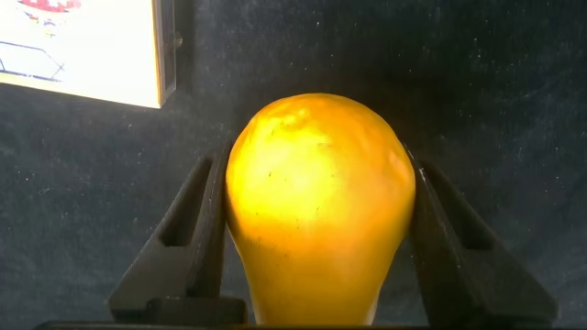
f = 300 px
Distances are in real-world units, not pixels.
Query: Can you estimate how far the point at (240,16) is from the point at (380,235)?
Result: Estimated: 8.4cm.
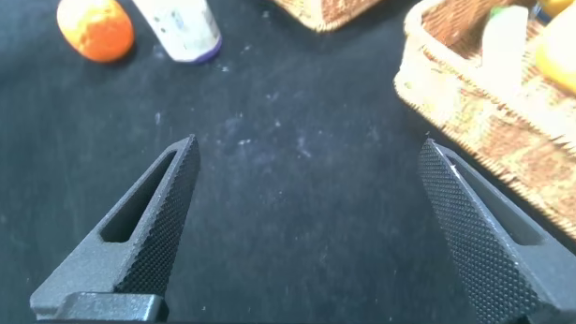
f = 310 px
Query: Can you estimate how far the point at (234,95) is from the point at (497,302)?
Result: Estimated: 27.7cm.
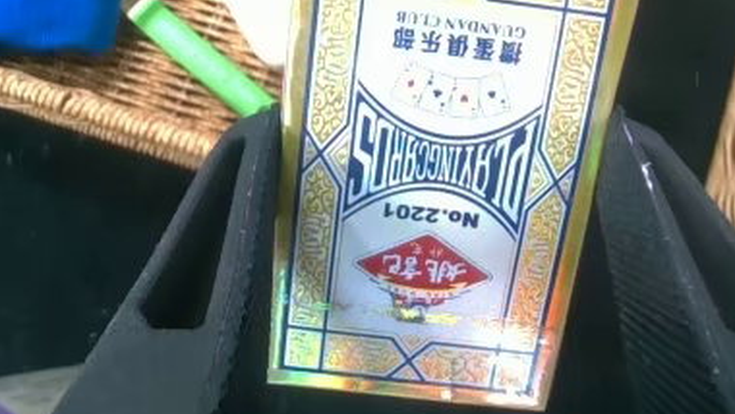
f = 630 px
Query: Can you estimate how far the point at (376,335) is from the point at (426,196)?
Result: Estimated: 3.4cm.
